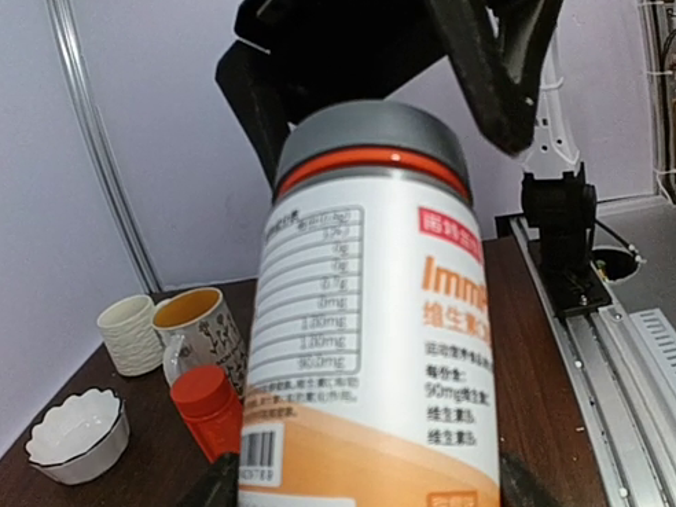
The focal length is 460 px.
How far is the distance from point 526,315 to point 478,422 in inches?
18.87

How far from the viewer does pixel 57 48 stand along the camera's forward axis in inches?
29.34

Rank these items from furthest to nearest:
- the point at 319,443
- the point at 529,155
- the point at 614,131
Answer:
the point at 614,131 > the point at 529,155 > the point at 319,443

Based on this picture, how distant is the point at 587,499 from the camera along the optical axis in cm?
27.5

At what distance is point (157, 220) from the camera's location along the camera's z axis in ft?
2.95

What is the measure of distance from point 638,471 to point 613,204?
1.779 feet

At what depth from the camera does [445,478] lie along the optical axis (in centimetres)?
6.4

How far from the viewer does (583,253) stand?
1.668ft

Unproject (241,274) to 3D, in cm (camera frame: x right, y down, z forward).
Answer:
(-19.3, 4.1, 90.8)

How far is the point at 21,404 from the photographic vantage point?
0.57 m

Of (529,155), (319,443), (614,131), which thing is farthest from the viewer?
(614,131)

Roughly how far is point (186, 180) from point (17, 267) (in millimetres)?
357

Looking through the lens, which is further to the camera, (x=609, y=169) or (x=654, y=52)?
(x=609, y=169)

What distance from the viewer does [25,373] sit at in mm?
598

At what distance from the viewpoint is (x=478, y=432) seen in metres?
0.07

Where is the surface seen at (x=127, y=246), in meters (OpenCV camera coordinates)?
(-0.442, -0.012, 0.904)

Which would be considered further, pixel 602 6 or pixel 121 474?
pixel 602 6

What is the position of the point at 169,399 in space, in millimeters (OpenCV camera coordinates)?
(-214, 185, 543)

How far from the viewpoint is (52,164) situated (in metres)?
0.73

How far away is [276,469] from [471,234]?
61 mm

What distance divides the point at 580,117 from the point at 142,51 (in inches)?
30.81

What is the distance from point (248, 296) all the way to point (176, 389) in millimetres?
394

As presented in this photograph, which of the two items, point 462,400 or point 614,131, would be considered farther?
point 614,131
